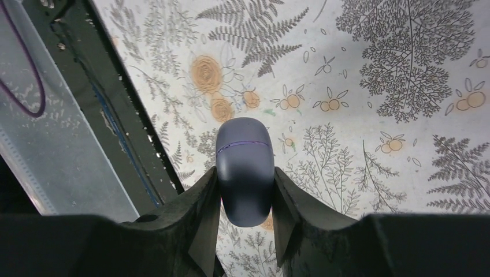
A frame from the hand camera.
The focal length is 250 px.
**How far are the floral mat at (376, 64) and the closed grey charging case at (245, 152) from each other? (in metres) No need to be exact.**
roughly 0.15m

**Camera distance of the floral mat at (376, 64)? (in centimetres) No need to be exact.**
roughly 19cm

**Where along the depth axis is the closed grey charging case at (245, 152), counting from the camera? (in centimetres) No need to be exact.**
roughly 11cm

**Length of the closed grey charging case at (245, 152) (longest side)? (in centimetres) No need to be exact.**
roughly 5cm

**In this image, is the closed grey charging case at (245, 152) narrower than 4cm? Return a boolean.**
true

